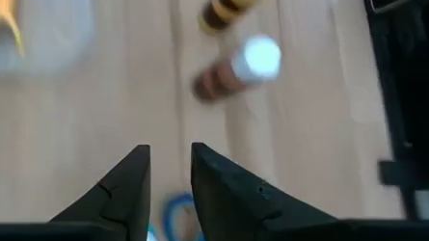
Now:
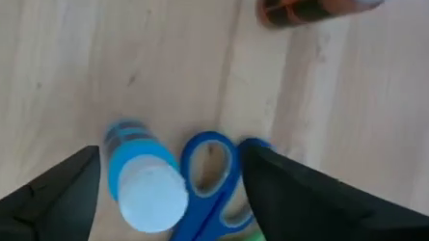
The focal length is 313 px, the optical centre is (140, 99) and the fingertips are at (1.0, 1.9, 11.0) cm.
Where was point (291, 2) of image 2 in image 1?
[209, 85]
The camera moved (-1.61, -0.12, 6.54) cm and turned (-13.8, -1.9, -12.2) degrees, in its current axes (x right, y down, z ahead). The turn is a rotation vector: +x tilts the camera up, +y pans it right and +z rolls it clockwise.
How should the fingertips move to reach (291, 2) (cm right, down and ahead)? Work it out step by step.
Same point in image 1: (209, 85)
Lens distortion: small
Corrected for the turn = (209, 85) rotated by (13.8, 1.9, 12.2) degrees = (232, 24)
Parallax in x = 232 - 291 = -59 px
Pixels from centre = 232 - 140 = 92 px
Depth = (focal length * move right - pixels from centre * move ahead) / parallax = (313 * (-1.61) - 92 * 6.54) / (-59) = (-503.93 - 601.68) / (-59) = -1105.61 / (-59) = 18.7 cm
Right of the camera = (x - centre x) * depth / focal length = (291 - 140) * 18.7 / 313 = 9.0 cm
Down from the camera = (y - centre y) * depth / focal length = (2 - 99) * 18.7 / 313 = -5.8 cm
From the fingertips = (right, down, depth) - fingertips = (9.0, -5.8, 18.7) - (1.0, 1.9, 11.0) = (8.0, -7.7, 7.7) cm
Between the fingers? no
